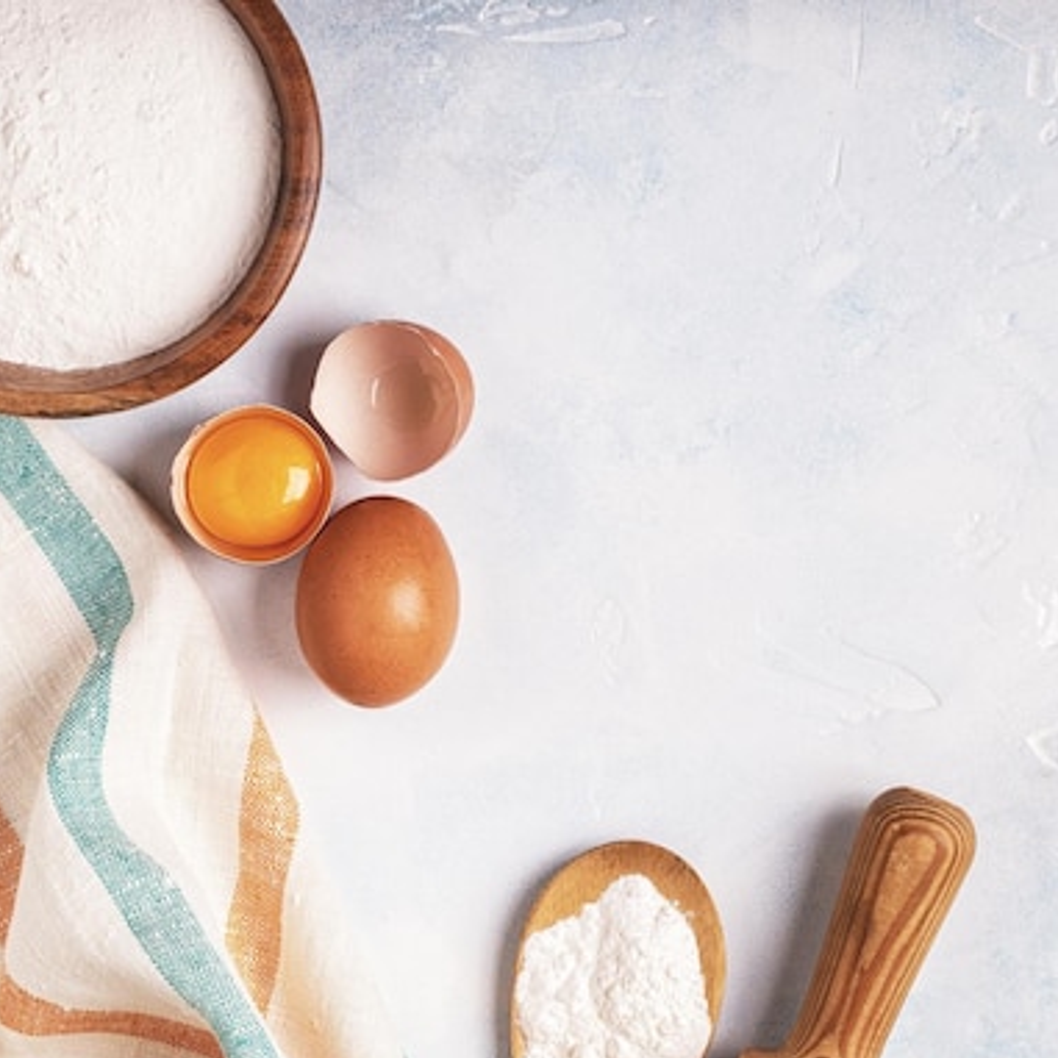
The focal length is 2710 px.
From the viewpoint of this photo, the surface at (1001,470) is 30.4 inches away.
From the viewpoint of this photo, the brown egg seen at (376,601) is 28.5 inches away.
From the viewpoint of this photo, the empty eggshell half seen at (392,398) is 29.6 inches away.
